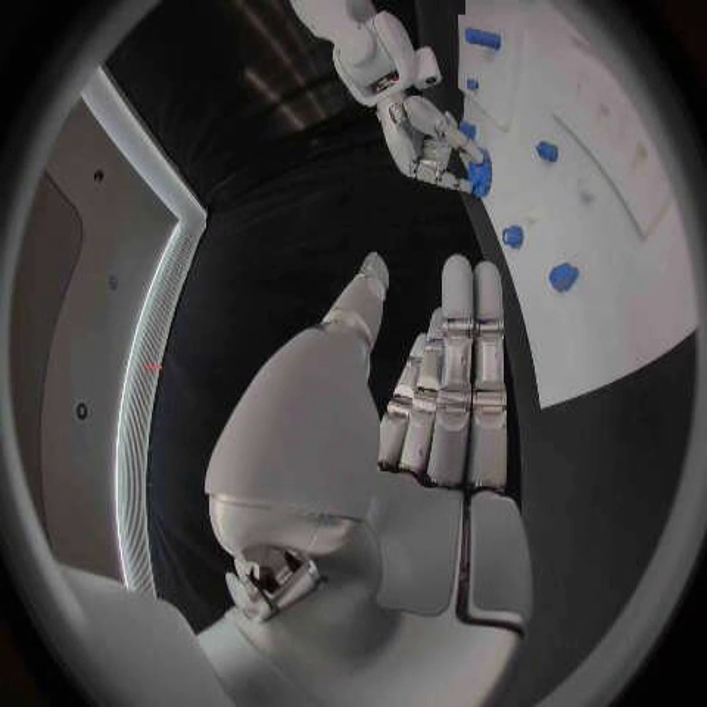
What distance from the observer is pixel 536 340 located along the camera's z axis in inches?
6.90

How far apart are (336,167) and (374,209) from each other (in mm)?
511

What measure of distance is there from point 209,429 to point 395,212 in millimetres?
1215

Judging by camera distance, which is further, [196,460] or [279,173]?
[279,173]

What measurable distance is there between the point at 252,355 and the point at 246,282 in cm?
36.9

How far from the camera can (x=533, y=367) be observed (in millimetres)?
185

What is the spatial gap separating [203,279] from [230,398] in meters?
0.771

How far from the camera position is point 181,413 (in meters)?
0.812

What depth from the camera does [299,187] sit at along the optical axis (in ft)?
3.688

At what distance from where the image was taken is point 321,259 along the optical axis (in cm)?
88.9

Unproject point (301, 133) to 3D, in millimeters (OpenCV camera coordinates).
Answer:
(-395, -1235, 1043)

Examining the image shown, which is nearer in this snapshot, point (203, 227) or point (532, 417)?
point (532, 417)

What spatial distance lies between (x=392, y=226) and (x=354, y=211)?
0.748ft

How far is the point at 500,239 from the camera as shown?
0.750 feet

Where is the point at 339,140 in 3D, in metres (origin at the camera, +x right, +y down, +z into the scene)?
(-0.135, -1.268, 1.164)

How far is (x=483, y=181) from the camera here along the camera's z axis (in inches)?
8.83

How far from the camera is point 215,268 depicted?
1.060m

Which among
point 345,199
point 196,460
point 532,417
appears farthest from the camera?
point 345,199

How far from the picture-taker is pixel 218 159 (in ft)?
3.219

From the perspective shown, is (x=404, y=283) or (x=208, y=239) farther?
(x=208, y=239)

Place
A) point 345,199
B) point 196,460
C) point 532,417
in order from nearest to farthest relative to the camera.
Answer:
point 532,417, point 196,460, point 345,199

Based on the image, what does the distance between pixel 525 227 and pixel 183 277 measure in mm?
1794

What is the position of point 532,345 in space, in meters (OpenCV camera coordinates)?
(0.205, -0.008, 0.183)
